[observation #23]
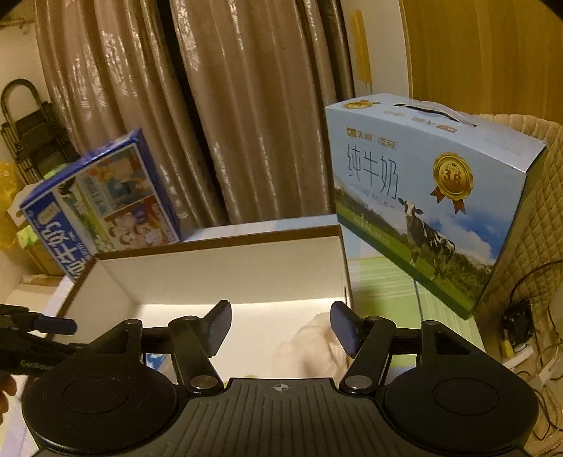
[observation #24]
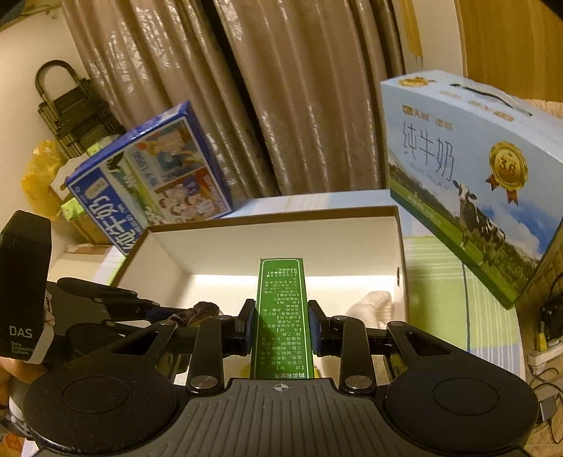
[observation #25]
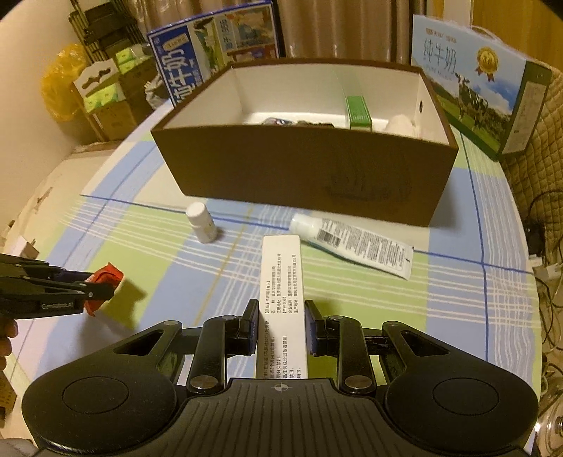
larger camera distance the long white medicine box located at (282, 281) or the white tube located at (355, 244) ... the white tube
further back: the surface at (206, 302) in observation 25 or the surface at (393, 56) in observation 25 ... the surface at (393, 56) in observation 25
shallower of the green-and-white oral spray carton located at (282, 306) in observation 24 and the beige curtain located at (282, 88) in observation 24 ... the green-and-white oral spray carton
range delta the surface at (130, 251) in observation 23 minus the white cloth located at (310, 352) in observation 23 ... 7.7 cm
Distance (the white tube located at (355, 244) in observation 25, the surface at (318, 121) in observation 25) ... 27.6 cm
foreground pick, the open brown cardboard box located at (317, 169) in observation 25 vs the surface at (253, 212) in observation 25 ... the open brown cardboard box located at (317, 169) in observation 25
